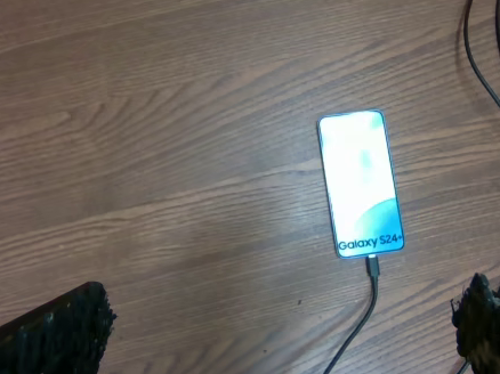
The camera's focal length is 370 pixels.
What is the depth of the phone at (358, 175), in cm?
40.6
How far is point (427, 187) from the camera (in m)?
0.42
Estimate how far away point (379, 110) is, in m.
0.43
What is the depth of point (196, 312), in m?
0.39
